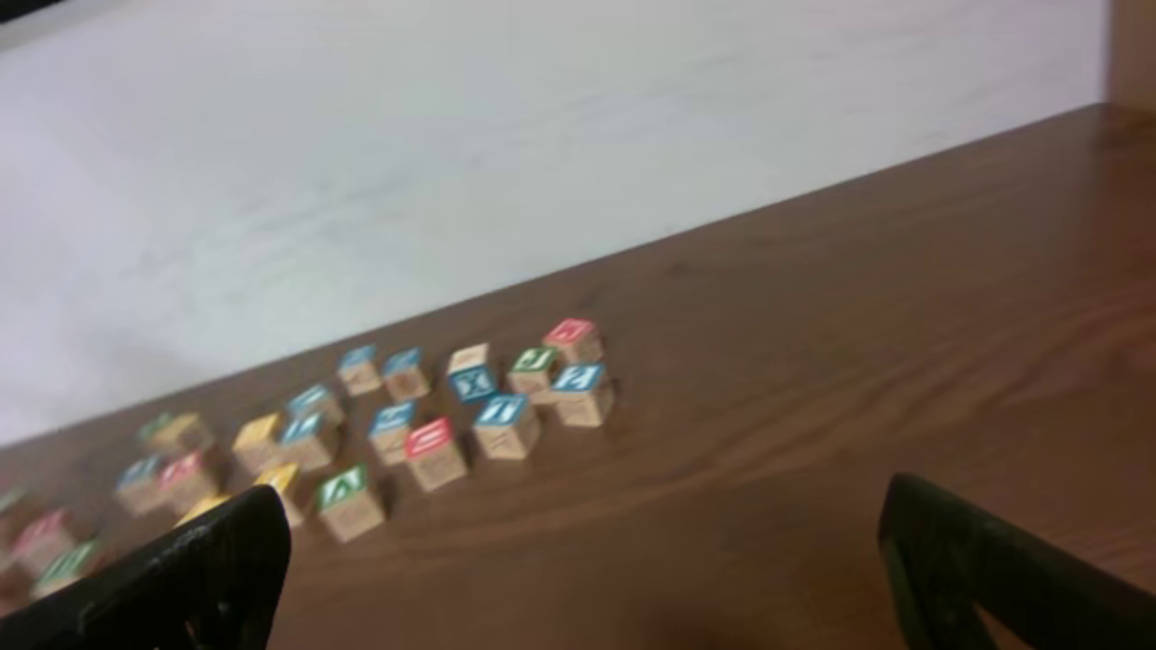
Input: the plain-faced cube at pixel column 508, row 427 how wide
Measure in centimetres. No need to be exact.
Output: 4
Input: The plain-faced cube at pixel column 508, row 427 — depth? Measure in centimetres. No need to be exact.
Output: 37
